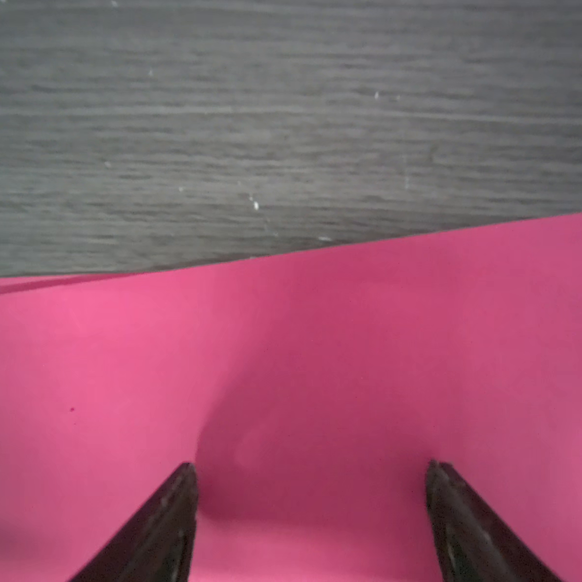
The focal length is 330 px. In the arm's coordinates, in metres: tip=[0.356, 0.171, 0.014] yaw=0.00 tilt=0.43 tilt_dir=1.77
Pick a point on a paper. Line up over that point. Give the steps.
Paper: pixel (303, 371)
Spot straight below the gripper: (324, 478)
Gap right in the picture ≈ -0.006 m
Gap up in the picture ≈ 0.030 m
Picture right, in the arm's axes = (cos(yaw), sin(yaw)) = (cos(0.00), sin(0.00)) = (1.000, 0.000)
Picture up, in the arm's axes = (-sin(yaw), cos(yaw)) = (0.000, 1.000)
Move = gap right * picture right + gap up * picture up = -0.006 * (1.000, 0.000) + 0.030 * (0.000, 1.000) = (-0.006, 0.030) m
New position = tip + move = (0.356, 0.171) + (-0.006, 0.030) = (0.350, 0.201) m
Length of the move = sqrt((-0.006)^2 + 0.030^2) = 0.031 m
Lined up to begin with (within 0.02 m)? 0.031 >= 0.02, so no
